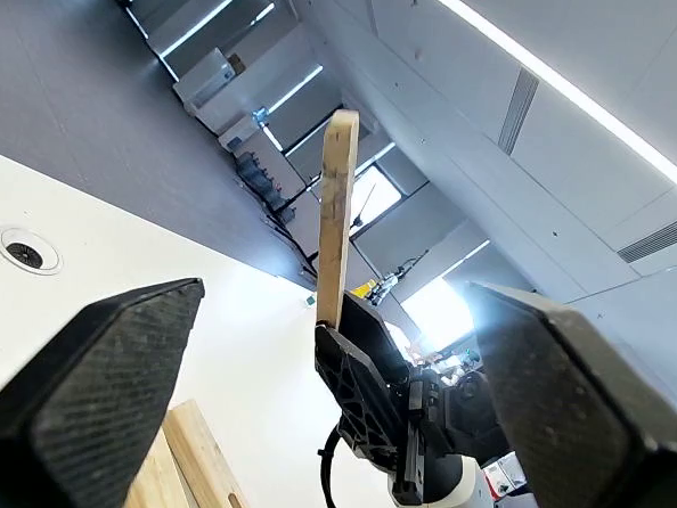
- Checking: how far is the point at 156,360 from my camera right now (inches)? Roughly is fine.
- Approx. 3 in.
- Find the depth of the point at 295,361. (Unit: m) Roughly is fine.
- Approx. 0.69 m.
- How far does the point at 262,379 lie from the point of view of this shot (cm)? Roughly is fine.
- Approx. 53 cm.
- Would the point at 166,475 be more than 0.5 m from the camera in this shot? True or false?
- False.
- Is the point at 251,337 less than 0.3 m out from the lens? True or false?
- False.
